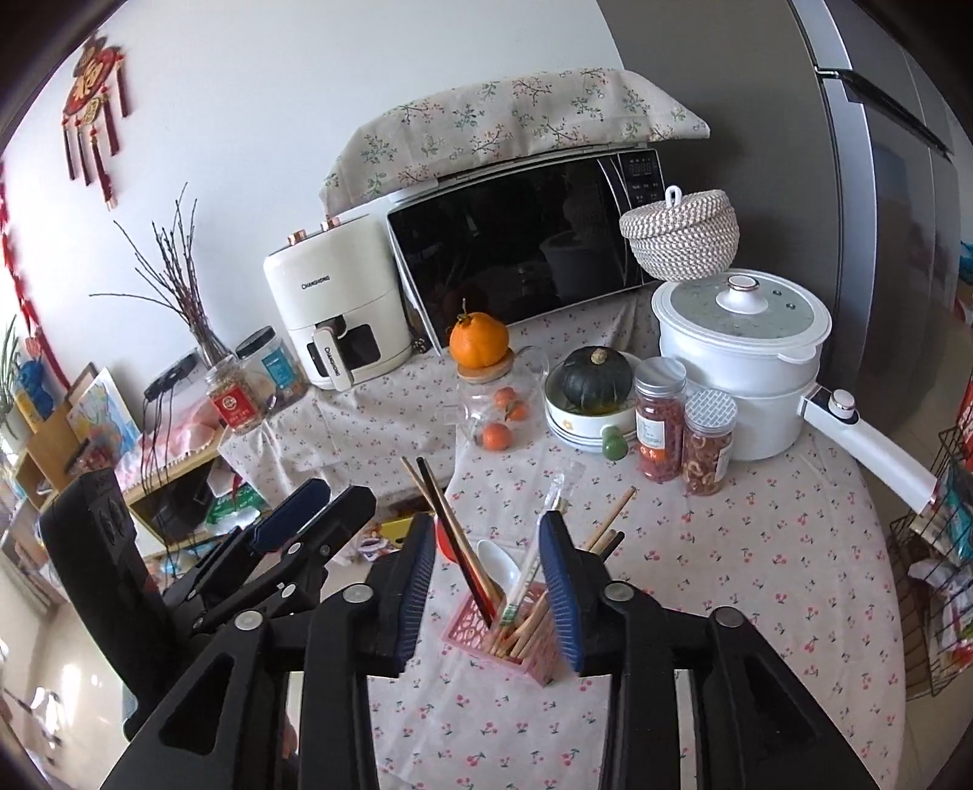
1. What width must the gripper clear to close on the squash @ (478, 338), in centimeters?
8 centimeters
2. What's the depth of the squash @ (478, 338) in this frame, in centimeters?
47 centimeters
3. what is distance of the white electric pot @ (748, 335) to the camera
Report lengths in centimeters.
31 centimeters
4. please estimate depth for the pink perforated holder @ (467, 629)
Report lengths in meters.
0.29 meters
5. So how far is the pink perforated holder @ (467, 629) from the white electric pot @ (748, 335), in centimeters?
39 centimeters
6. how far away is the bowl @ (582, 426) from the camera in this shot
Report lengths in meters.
0.46 meters
